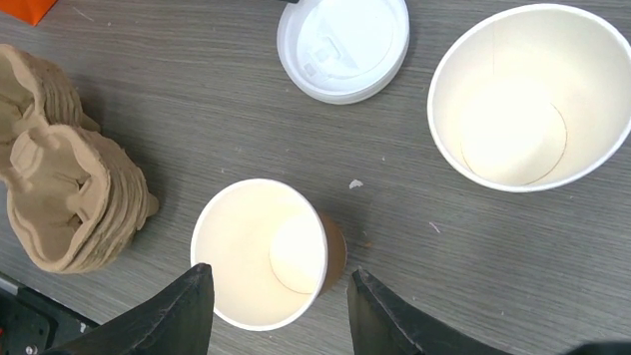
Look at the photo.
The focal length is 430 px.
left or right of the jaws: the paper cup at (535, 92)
Right.
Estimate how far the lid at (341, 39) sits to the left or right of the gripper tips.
Right 4cm.
